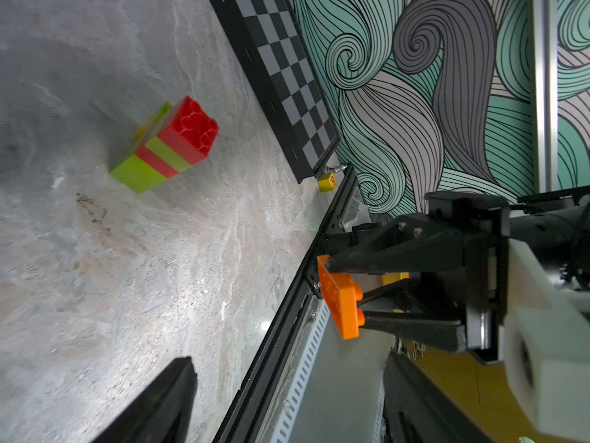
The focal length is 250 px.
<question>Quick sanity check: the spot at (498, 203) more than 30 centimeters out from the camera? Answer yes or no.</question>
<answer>No</answer>
